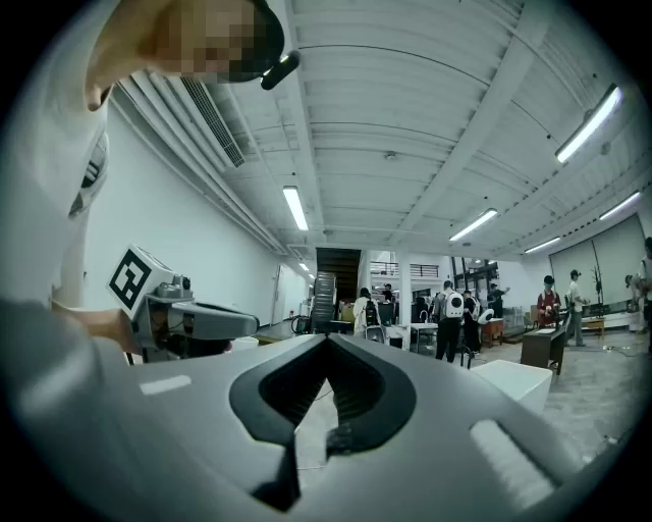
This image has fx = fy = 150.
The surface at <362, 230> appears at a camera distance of 3.39 m.
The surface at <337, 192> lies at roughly 2.20 m from the camera.
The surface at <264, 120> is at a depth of 1.14 m.
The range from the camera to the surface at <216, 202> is 1.97 m.
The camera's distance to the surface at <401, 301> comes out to 3.27 m.
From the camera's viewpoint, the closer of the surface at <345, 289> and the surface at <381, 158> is the surface at <381, 158>.
